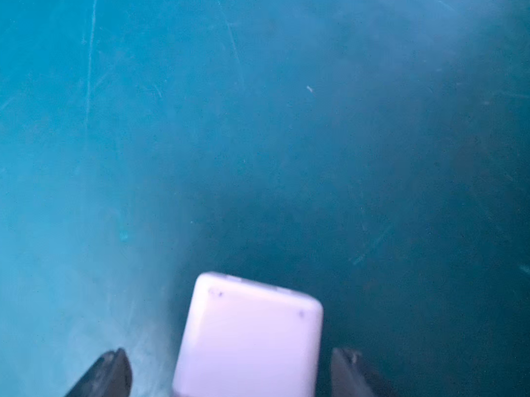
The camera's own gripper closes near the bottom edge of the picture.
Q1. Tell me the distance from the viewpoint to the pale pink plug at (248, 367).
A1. ~8.9 centimetres

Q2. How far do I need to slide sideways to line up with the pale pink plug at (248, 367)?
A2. right by 0.3 centimetres

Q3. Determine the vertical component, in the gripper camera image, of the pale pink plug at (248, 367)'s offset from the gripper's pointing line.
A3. up by 0.9 centimetres

